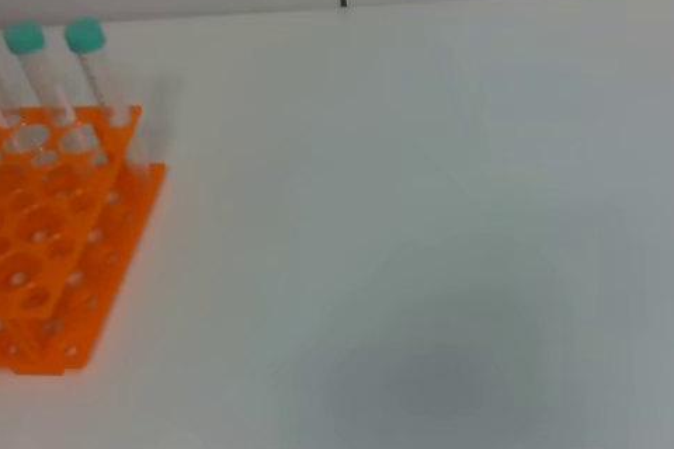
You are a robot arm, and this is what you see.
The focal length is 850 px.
The true width of the teal-green cap near 84,35 is 0.019 m.
